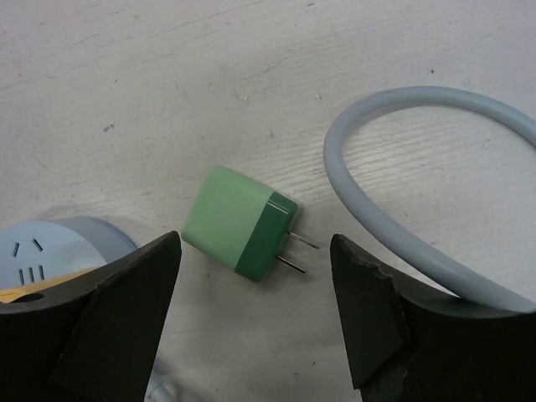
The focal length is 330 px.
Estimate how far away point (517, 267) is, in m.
0.147
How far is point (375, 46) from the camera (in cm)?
15.9
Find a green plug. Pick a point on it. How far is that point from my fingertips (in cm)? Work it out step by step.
Where the fingertips would meet: pixel (254, 242), depth ~ 14.9 cm
Green plug: pixel (240, 221), depth ~ 14.5 cm
Ahead = object depth - fingertip depth = 14.5 - 14.9 = -0.4 cm
Right of the fingertips ~ -0.6 cm
Down from the fingertips ~ -1.0 cm
Straight-line distance = sqrt(ahead**2 + right**2 + down**2) = sqrt((-0.4)**2 + (-0.6)**2 + (-1.0)**2) = 1.2 cm
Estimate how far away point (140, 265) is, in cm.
10.7
